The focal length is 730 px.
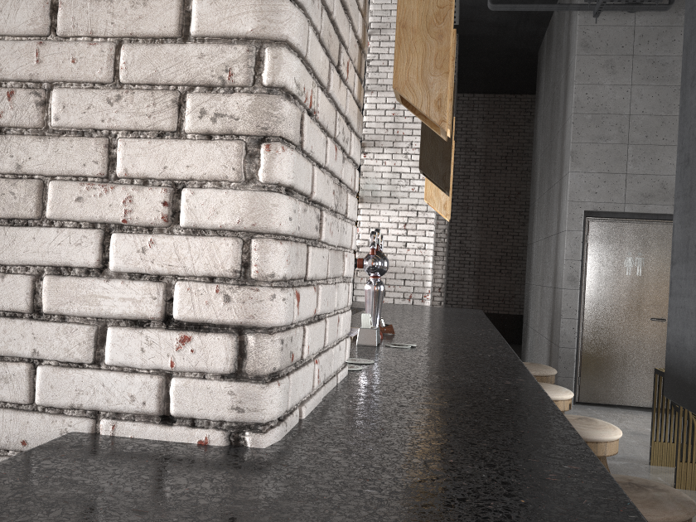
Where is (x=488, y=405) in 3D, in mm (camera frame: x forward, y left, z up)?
(1487, -284, -293)

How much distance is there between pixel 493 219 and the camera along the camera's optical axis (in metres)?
14.8

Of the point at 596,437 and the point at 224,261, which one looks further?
the point at 596,437

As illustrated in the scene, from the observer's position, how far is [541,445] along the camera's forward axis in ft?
3.80

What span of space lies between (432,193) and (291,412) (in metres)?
2.52

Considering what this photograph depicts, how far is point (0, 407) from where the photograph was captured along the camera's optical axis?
1.10 metres

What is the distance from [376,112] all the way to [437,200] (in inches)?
186

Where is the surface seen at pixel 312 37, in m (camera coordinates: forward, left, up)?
(1.18, 0.06, 0.36)

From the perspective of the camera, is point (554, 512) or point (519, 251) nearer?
point (554, 512)

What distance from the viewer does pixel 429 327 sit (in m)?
3.49

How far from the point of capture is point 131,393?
106 cm

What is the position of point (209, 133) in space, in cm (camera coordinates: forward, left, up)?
(106, 20, 18)

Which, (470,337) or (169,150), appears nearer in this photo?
(169,150)

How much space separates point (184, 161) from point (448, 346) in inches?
68.6

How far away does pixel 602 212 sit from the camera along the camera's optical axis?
7.92 m

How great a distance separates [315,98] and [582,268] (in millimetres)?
7219

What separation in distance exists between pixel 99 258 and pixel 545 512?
0.70 m

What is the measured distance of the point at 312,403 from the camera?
133cm

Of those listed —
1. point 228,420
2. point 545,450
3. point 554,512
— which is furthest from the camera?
point 545,450

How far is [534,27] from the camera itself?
35.4 ft

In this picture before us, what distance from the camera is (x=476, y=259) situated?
14.8 meters

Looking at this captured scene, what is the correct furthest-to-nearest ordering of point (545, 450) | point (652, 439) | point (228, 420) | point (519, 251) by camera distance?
point (519, 251)
point (652, 439)
point (545, 450)
point (228, 420)

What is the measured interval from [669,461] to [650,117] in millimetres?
3860
